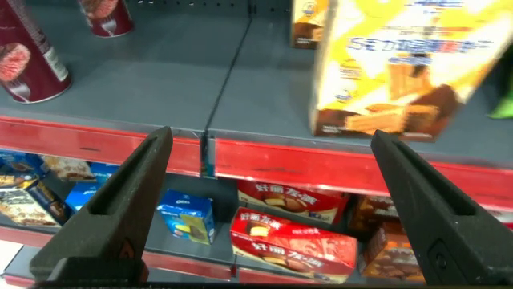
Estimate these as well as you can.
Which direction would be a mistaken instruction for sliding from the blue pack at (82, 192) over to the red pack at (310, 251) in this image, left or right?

Left.

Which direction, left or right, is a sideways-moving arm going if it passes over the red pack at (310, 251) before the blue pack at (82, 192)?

Left.

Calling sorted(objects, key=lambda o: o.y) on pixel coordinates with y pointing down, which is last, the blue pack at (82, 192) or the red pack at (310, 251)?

The red pack.

